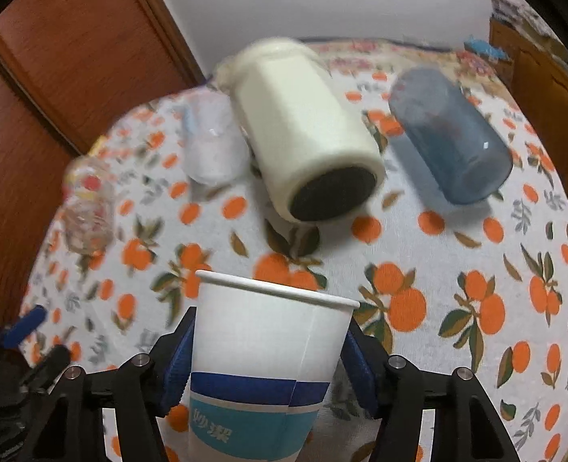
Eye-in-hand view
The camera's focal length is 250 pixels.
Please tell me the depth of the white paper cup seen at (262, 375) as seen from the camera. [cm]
The white paper cup seen at (262, 375) sits about 7.2 centimeters away.
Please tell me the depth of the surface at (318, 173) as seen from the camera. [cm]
The surface at (318, 173) sits about 11.5 centimeters away.
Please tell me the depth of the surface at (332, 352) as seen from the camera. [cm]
The surface at (332, 352) sits about 8.5 centimeters away.
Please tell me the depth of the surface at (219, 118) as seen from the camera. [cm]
The surface at (219, 118) sits about 17.8 centimeters away.
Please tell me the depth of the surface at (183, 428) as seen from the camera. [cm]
The surface at (183, 428) sits about 11.1 centimeters away.
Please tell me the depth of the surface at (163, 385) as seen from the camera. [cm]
The surface at (163, 385) sits about 6.0 centimeters away.
